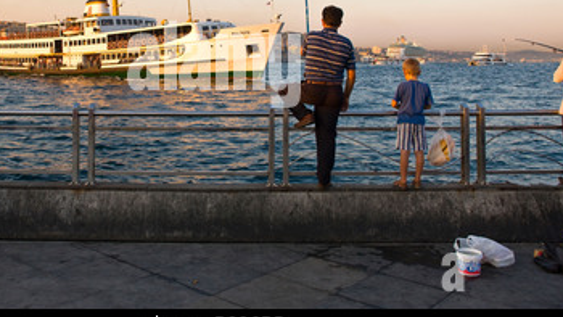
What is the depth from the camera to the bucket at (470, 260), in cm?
450.8
